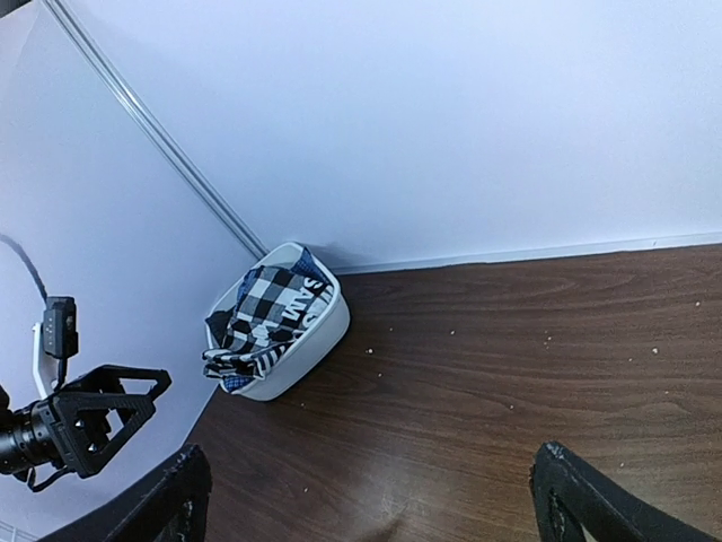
[request] Need to know if the point at 665,123 is further from the camera than the black-and-white check shirt @ 270,316. (Y/N)
[reply] N.
[request] I'd like the distance from the camera to the white basket @ 320,337. (in cm)
[reply] The camera is 60.7 centimeters from the white basket @ 320,337.
[request] Work out how far the white basket @ 320,337 is from the black-and-white check shirt @ 270,316. (in cm)
[reply] Estimated: 12.3 centimeters.
[request] How far back from the lens is the point at 378,225? (in cm)
[reply] I'd say 69.3 centimeters.
[request] What's the depth to the point at 502,184? (in cm)
[reply] Somewhere near 51.5 centimeters.
[request] Estimate the distance from the camera to the point at 522,180. (in cm)
[reply] 49.3 centimeters or so.
[request] If you measured from the camera, would the point at 288,216 or the point at 50,268 be closer?
[reply] The point at 50,268 is closer to the camera.
